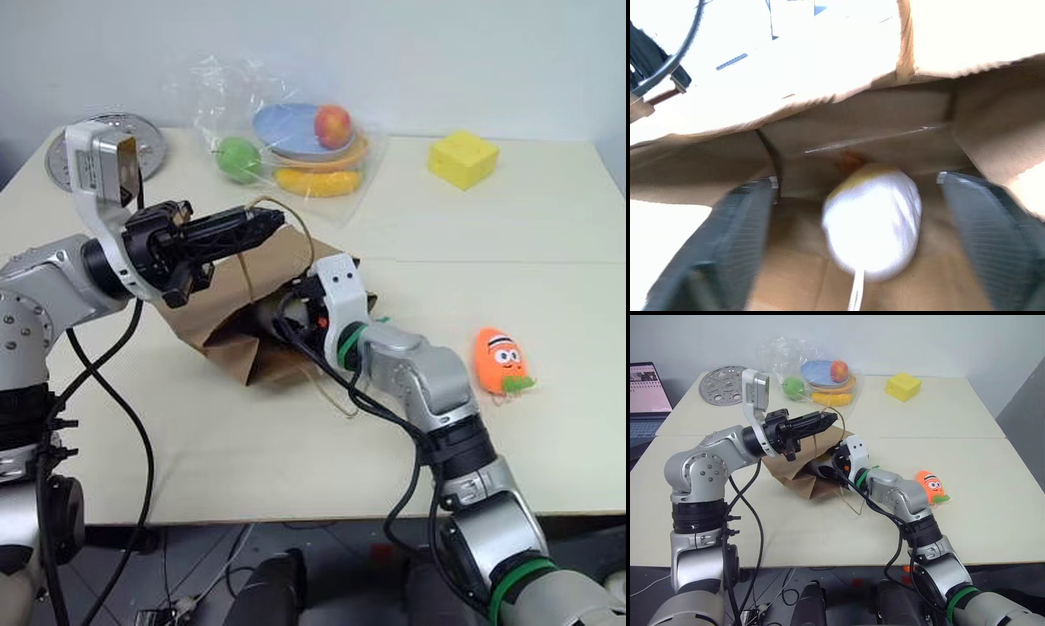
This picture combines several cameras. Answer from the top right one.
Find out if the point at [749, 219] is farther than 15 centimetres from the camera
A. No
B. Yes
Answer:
A
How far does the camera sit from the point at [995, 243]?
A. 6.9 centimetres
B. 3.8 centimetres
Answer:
A
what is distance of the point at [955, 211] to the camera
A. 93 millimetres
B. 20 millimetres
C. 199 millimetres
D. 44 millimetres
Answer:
A
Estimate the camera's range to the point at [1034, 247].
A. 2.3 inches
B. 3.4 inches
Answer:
A
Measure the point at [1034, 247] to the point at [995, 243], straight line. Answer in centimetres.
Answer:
1.1 centimetres
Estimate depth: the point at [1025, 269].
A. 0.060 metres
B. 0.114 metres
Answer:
A
